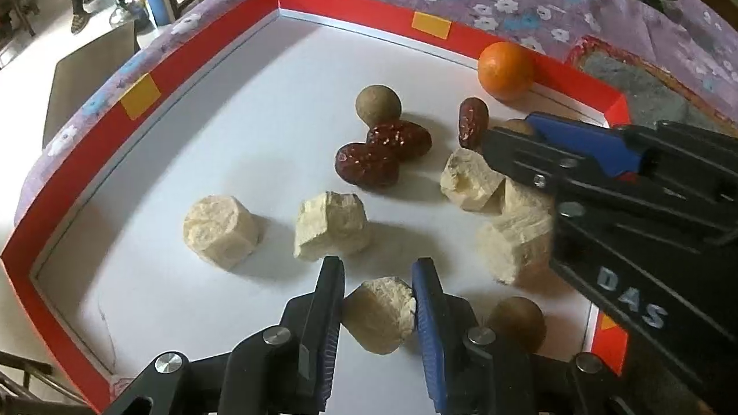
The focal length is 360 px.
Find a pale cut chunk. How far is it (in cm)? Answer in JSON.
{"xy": [378, 317], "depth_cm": 11.1}
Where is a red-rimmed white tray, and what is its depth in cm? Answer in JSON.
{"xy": [160, 131], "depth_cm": 17.9}
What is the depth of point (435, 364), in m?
0.07
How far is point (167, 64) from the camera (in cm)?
18.0
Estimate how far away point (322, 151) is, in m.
0.17
